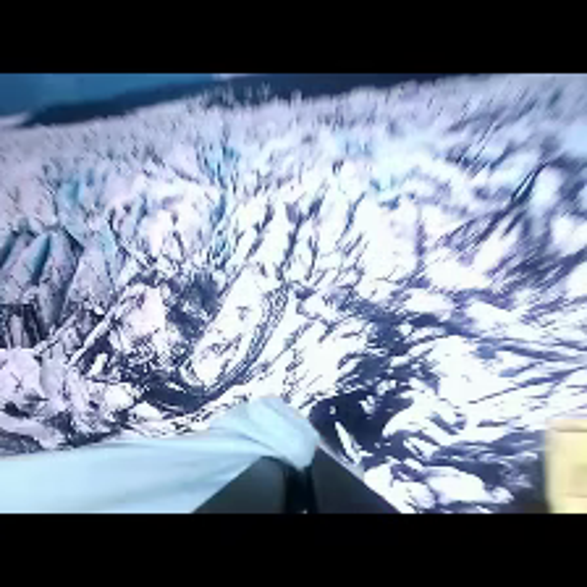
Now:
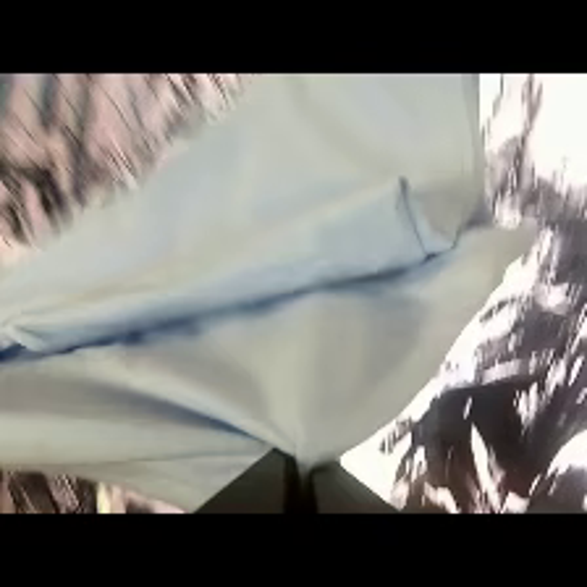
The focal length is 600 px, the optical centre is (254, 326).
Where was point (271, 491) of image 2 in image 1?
on the gripper
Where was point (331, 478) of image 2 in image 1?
on the gripper
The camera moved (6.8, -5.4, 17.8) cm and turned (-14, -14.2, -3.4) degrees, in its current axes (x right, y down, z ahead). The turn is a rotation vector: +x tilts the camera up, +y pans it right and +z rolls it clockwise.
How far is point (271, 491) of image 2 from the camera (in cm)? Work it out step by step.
Match in image 1: it moves with the camera, so can't triangulate
Depth ~ 12.6 cm
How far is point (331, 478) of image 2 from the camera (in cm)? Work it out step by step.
Match in image 1: it moves with the camera, so can't triangulate
Depth ~ 13.4 cm
